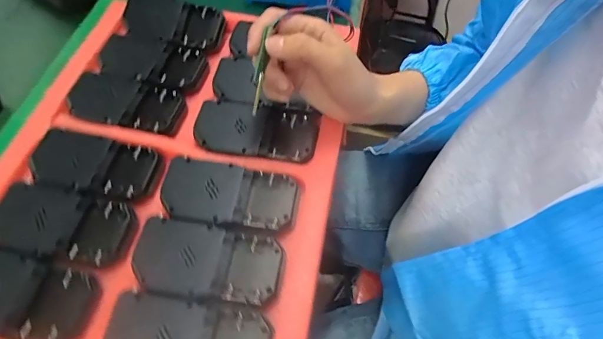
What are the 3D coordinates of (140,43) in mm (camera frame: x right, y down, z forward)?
(-179, -140, 415)

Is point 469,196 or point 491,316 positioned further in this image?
point 469,196

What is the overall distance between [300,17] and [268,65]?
0.154ft

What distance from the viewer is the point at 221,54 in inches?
16.89

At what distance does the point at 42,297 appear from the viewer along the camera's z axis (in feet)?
0.926

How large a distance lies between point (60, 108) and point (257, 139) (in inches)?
7.83

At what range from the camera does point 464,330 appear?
0.934ft

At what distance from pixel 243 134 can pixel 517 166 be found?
0.751ft

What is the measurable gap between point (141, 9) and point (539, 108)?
1.328 feet

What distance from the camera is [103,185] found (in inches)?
12.96

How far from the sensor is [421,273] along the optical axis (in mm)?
329

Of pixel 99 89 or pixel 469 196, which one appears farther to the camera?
pixel 99 89

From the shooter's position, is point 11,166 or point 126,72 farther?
point 126,72

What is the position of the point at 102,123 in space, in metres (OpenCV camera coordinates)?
(-0.192, -0.045, 0.363)

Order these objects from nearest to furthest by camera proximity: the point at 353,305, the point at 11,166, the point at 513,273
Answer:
the point at 513,273 → the point at 11,166 → the point at 353,305

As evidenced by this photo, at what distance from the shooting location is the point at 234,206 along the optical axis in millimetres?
313

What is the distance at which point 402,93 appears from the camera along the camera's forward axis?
1.133ft

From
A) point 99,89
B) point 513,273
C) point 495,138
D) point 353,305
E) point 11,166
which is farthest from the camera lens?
point 353,305

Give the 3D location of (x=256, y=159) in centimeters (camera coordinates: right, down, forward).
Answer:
(-4.1, -0.9, 34.1)

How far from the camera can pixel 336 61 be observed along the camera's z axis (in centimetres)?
28.9

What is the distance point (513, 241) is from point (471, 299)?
0.192ft

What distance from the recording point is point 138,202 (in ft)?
1.084

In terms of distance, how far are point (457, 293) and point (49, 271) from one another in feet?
1.049
